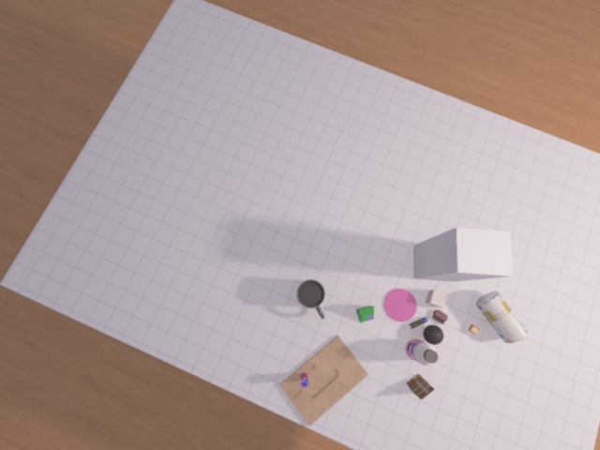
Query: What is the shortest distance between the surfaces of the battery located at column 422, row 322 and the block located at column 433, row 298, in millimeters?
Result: 36mm
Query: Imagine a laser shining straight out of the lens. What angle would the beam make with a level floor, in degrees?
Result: 78°
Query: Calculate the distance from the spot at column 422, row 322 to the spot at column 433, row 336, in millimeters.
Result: 49mm
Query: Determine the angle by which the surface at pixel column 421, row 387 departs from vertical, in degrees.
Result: 26°
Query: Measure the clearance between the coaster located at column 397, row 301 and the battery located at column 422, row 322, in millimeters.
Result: 9mm
